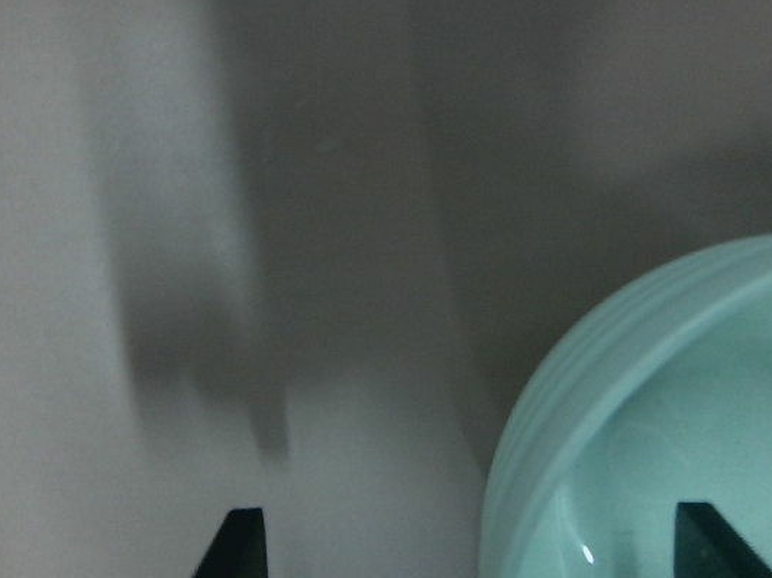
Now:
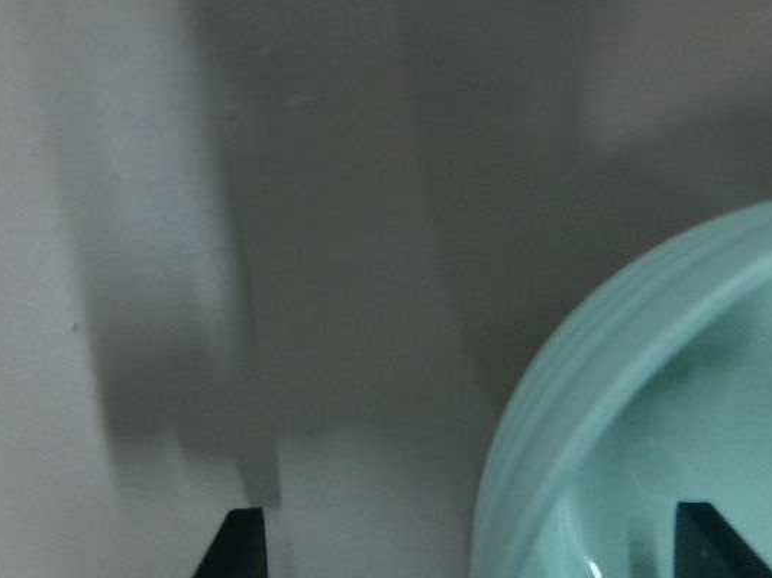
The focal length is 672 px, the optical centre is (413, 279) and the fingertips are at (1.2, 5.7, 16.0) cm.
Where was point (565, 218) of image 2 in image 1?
[563, 243]
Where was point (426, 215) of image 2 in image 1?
[436, 236]
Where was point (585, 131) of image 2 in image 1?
[581, 167]
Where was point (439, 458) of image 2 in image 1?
[447, 452]
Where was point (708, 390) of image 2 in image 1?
[692, 396]
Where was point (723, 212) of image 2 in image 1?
[710, 244]
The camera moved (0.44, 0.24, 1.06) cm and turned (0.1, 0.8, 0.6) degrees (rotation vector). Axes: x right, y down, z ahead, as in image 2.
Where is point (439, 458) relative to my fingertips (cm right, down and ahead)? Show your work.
Match in image 1: (447, 452)
Lens distortion: small
Without the rotation = (447, 452) rotated by (-0.1, -0.8, -0.6) degrees = (439, 453)
Disparity in y = 453 - 458 = -5 px, too small to triangulate
Depth: about 16.3 cm
Right of the camera = (x - centre x) * depth / focal length = (439 - 413) * 16.3 / 672 = 0.6 cm
Down from the camera = (y - centre y) * depth / focal length = (458 - 279) * 16.3 / 672 = 4.3 cm
Offset = (right, down, depth) - fingertips = (0.6, 4.3, 16.3) - (1.2, 5.7, 16.0) = (-0.6, -1.4, 0.3) cm
Is that point where the fingertips would close? maybe
